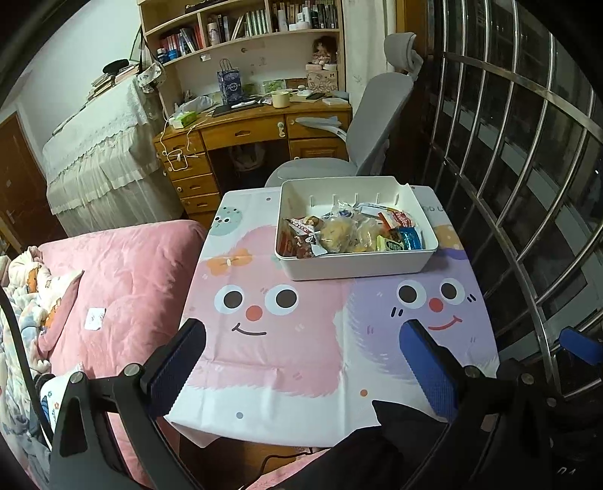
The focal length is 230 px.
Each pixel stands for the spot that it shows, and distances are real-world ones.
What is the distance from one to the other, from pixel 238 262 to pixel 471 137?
738mm

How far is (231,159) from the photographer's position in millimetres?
1566

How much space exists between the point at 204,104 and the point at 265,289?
4.873 ft

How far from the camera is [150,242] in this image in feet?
2.536

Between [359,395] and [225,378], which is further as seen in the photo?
[225,378]

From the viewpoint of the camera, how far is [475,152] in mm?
484

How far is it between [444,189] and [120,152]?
1739mm

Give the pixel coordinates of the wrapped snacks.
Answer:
[351, 231]

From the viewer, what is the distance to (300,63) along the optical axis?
1.171m

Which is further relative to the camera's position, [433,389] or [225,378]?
[225,378]

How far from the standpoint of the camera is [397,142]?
2.846ft

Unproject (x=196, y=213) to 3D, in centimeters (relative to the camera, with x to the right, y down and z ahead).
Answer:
(-76.4, -31.5, 158.2)

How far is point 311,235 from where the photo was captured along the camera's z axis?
0.439m

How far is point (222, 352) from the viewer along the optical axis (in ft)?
1.282

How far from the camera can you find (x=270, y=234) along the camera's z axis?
0.566 metres

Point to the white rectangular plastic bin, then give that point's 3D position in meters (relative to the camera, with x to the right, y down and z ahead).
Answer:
(354, 265), at (0.103, 0.019, 0.424)

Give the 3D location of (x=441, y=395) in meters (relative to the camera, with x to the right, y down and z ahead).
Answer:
(0.054, 0.053, 0.064)

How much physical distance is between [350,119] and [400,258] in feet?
3.177
